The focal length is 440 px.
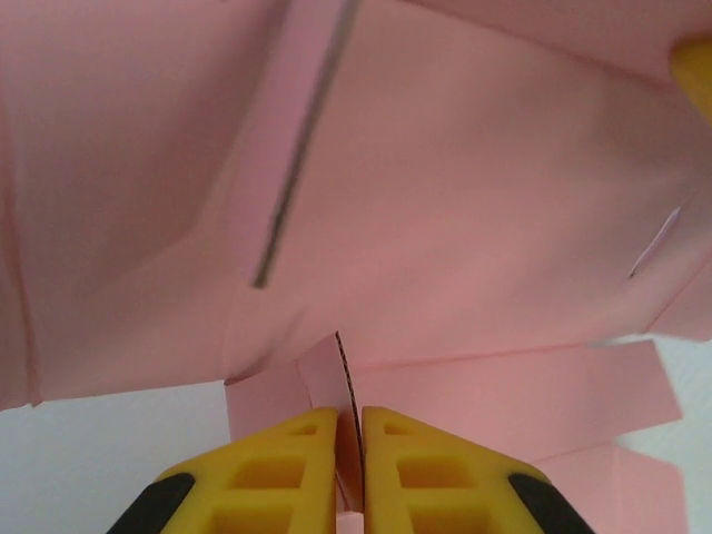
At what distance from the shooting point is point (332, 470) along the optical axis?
66 mm

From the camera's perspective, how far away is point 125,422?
0.636 ft

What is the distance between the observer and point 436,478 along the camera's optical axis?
0.235 feet

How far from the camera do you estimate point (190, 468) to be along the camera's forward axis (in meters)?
0.066

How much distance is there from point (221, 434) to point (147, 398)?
0.126 feet

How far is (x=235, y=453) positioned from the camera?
2.76 inches

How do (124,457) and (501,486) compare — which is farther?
(124,457)

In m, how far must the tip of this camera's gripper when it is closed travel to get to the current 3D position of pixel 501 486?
0.037

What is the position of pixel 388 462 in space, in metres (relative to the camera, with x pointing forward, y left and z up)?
(0.068, -0.006, -0.030)

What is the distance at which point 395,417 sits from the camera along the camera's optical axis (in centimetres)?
8.4

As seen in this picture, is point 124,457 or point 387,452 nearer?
point 387,452

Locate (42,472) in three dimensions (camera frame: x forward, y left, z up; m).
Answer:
(0.183, 0.131, -0.087)

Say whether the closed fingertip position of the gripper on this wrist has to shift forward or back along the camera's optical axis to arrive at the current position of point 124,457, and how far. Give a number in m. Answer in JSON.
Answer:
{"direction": "forward", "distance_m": 0.095}

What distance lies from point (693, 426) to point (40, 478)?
303 millimetres

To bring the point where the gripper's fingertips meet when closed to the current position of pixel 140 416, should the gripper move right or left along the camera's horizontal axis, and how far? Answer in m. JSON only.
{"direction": "left", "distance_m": 0.097}

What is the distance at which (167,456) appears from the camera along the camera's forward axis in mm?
190

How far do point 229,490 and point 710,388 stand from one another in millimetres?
261

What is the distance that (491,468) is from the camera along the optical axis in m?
0.066

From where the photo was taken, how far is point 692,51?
9.5 cm

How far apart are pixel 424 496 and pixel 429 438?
0.017m

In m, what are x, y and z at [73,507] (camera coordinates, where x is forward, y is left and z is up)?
(0.179, 0.115, -0.100)

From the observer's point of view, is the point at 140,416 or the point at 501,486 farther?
the point at 140,416

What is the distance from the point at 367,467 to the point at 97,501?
0.171 m

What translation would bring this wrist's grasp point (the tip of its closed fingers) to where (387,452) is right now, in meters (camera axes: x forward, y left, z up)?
(-0.023, -0.004, 0.005)

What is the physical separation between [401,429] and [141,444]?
6.21 inches
